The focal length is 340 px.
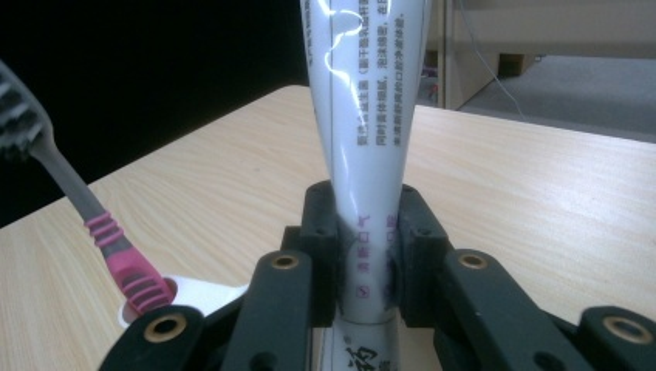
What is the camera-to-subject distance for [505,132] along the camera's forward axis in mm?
340

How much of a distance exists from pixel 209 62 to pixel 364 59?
0.516m

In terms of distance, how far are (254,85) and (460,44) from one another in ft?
4.021

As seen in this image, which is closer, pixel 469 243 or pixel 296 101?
pixel 469 243

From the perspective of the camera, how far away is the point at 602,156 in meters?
0.282

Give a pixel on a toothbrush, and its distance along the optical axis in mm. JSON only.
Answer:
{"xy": [93, 224], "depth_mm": 109}

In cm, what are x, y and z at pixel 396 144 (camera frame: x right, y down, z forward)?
(1.6, -0.9, 7.8)

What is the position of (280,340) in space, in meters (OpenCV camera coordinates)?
(-0.007, 0.023, 0.050)

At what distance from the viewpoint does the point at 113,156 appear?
0.477 m

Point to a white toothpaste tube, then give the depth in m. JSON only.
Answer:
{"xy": [364, 155], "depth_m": 0.078}

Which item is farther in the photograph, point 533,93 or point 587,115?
point 533,93

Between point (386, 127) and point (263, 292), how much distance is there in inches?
1.73

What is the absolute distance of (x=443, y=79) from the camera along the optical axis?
1.601 m

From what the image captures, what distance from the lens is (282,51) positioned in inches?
23.45

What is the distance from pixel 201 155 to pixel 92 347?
0.815 feet

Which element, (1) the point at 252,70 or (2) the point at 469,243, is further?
(1) the point at 252,70

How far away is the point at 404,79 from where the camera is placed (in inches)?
2.98

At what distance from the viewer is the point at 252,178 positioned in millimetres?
359

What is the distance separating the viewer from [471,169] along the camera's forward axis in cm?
30.1
